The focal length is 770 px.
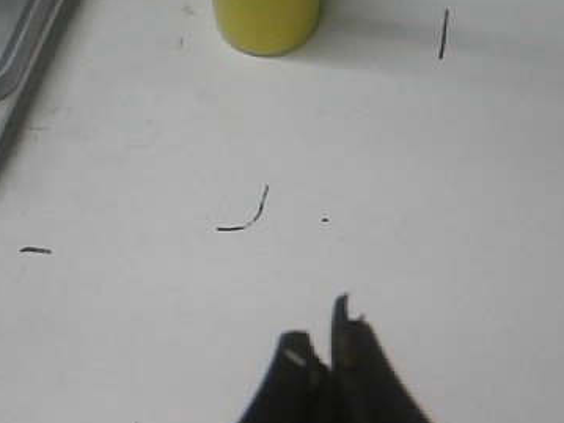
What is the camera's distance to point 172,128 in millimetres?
437

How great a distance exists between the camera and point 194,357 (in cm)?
37.9

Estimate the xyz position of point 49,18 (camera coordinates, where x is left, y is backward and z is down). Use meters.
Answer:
(0.132, -0.443, -0.110)

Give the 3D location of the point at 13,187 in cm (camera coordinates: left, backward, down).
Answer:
(14.3, -41.9, -1.3)

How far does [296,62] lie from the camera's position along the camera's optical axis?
0.46m

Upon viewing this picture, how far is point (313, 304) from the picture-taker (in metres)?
0.39

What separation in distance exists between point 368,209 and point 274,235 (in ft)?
0.17

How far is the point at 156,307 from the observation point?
39.1cm

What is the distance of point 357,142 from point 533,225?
0.11 m

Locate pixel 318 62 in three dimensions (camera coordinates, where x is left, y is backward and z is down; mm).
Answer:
(-22, -458, -89)

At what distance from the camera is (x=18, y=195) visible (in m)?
0.42

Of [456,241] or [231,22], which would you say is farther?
[231,22]

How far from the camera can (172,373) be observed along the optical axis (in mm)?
376

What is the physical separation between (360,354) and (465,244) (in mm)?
314

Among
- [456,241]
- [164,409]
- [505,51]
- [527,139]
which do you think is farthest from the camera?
[505,51]

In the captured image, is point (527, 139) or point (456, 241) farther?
point (527, 139)

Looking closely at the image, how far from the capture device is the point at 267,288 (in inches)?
15.54

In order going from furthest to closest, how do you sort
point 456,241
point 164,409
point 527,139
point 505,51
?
point 505,51 > point 527,139 > point 456,241 > point 164,409

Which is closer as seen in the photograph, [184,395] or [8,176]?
[184,395]

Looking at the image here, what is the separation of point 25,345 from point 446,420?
203 millimetres

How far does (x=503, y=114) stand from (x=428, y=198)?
7.3 cm

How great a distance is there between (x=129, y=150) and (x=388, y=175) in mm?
144

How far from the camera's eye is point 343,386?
94 millimetres
